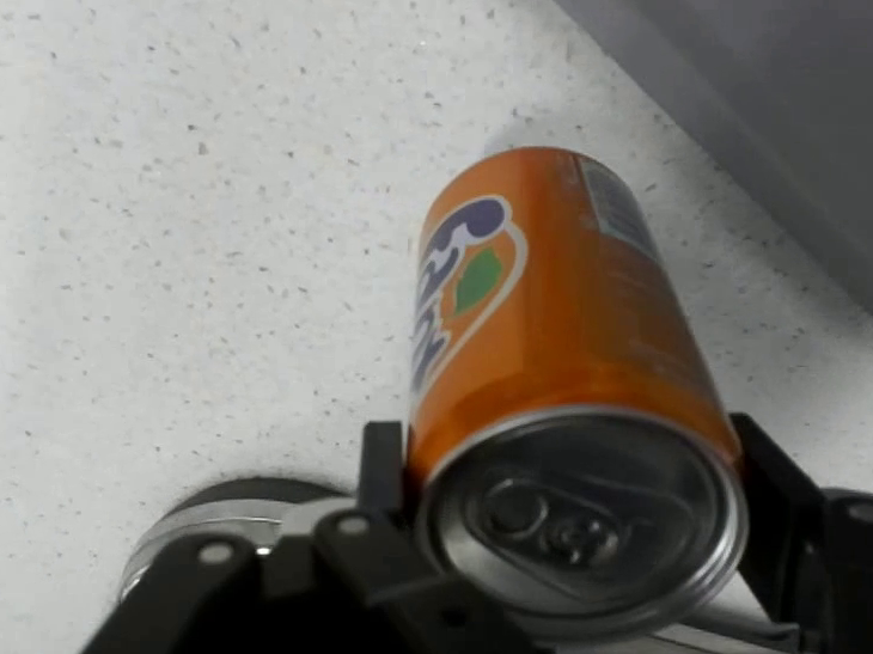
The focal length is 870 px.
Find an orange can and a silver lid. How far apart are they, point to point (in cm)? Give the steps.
Orange can: pixel (572, 458), depth ≈ 14.4 cm
Silver lid: pixel (582, 512), depth ≈ 14.8 cm
Difference in the image plane ≈ 1.0 cm
Depth difference = 14.8 - 14.4 = 0.4 cm
Distance = sqrt(difference in the image plane^2 + depth difference^2) = sqrt(1.0^2 + 0.4^2) = 1.1 cm
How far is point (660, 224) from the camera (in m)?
0.27
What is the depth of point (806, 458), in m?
0.32
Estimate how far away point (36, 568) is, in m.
0.41
